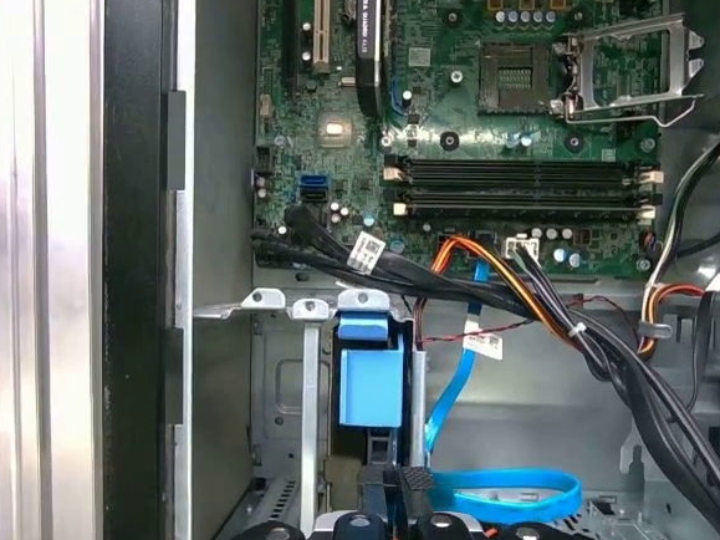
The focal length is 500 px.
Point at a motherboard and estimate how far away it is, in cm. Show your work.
Pixel: (414, 122)
Endpoints: (256, 136), (657, 136)
Apparent size = 657 − 256 = 401 px
Actual size ≈ 24.2 cm
Depth = focal length × actual size ÷ apparent size = 500 × 24.2 ÷ 401 = 30.2 cm
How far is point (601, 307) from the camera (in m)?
0.305
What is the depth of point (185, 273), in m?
0.159
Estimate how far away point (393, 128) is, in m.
0.303
